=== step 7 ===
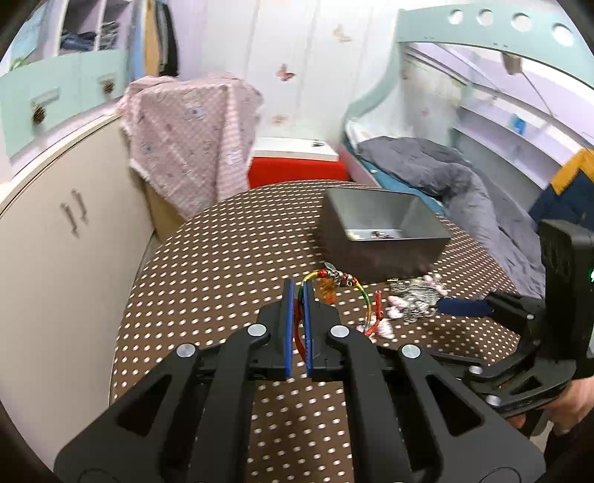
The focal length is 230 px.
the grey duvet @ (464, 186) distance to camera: 89 centimetres
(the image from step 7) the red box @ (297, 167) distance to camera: 141 centimetres
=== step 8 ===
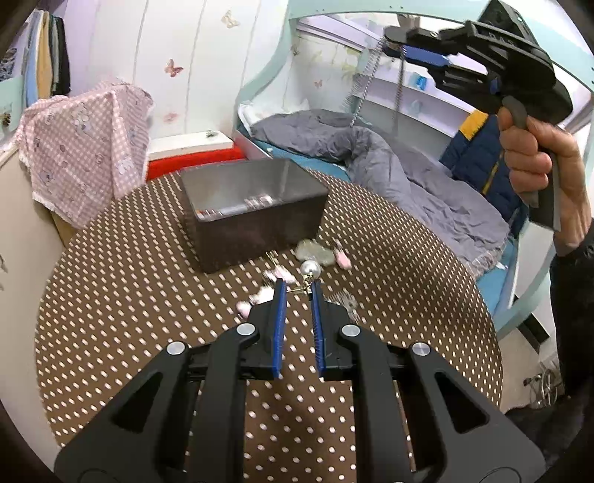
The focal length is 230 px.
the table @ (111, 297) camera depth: 15 centimetres
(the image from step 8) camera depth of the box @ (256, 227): 21 centimetres
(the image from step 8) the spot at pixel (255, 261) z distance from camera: 23 centimetres
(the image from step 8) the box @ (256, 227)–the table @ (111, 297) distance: 16 centimetres
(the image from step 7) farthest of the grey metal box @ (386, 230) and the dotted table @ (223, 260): the grey metal box
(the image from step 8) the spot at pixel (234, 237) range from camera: 20 centimetres
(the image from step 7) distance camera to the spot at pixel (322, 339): 8 centimetres
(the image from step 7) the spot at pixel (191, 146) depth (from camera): 82 centimetres
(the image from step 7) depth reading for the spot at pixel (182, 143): 81 centimetres
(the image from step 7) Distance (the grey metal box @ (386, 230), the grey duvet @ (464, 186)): 91 centimetres
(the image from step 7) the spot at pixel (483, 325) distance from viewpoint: 20 centimetres
